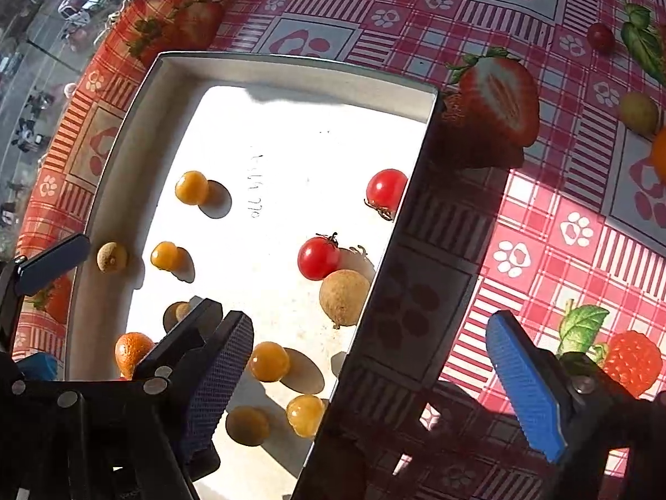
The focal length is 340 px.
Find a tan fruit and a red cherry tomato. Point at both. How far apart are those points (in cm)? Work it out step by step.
Tan fruit: pixel (344, 290), depth ~ 15.4 cm
Red cherry tomato: pixel (319, 255), depth ~ 16.3 cm
Offset across the image ~ 2.0 cm
Depth offset = 16.3 - 15.4 = 0.9 cm
Straight-line distance = sqrt(offset across the image**2 + depth offset**2) = sqrt(2.0**2 + 0.9**2) = 2.2 cm
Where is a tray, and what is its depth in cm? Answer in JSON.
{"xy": [291, 134], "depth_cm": 19.8}
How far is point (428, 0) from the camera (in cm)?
20.3
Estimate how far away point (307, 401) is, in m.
0.157
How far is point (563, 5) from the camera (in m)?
0.181
